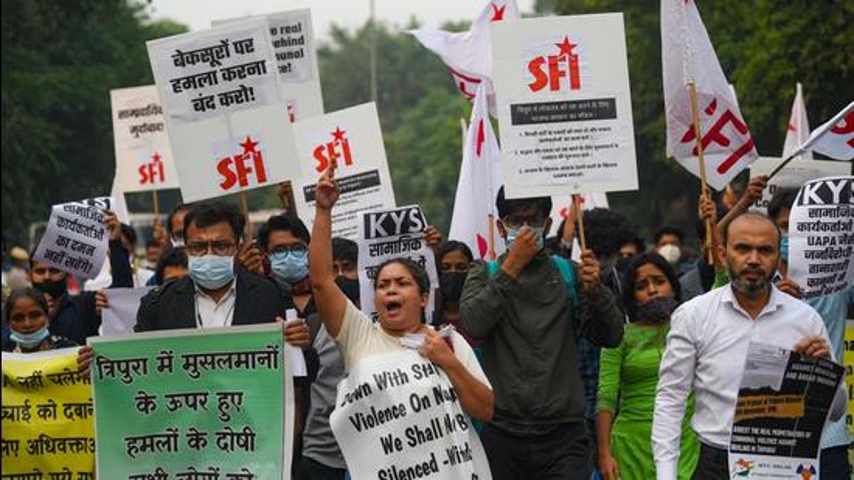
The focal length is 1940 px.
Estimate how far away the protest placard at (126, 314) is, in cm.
1050.8
